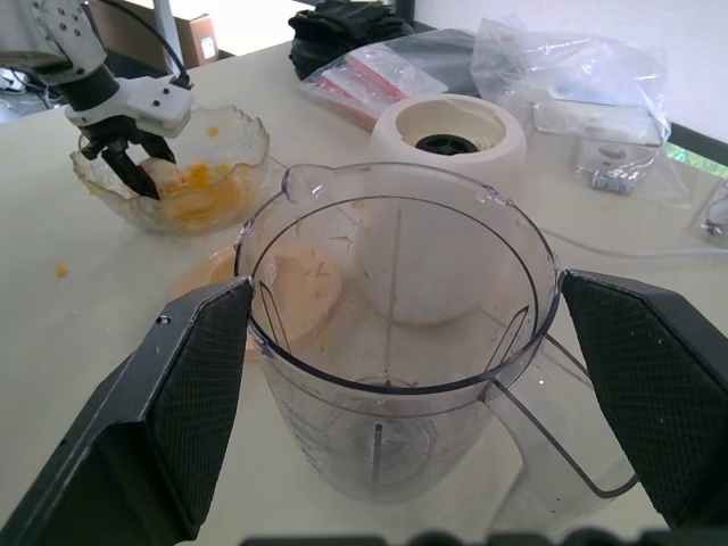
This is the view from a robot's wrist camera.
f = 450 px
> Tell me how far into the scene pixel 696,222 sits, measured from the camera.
Its depth is about 47.0 cm.
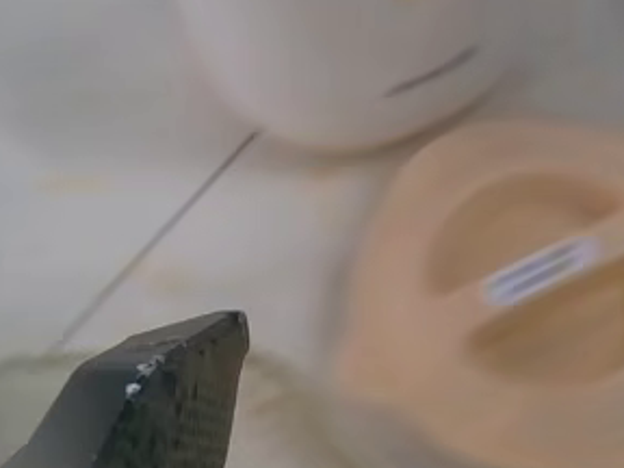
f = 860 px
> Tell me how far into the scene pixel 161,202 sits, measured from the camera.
Its depth is about 33.4 cm.
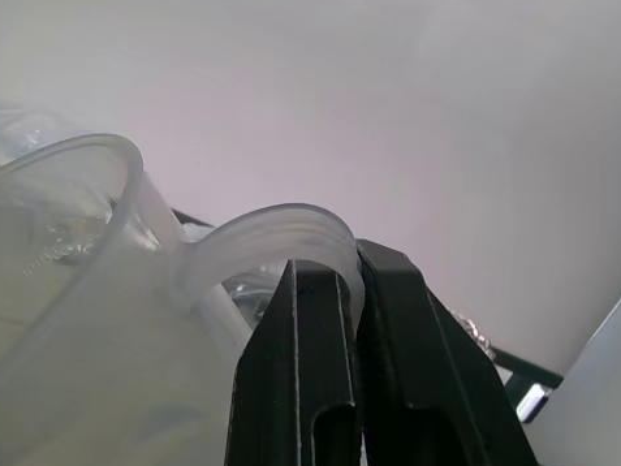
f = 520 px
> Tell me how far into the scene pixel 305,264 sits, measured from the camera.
Its depth is about 7.4 cm.
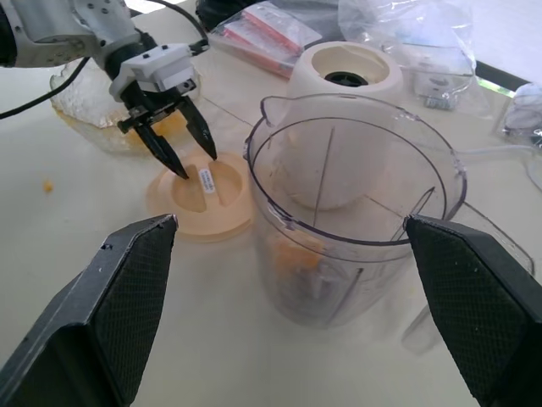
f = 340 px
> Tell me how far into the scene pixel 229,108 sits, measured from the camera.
Its depth is about 53.1 cm.
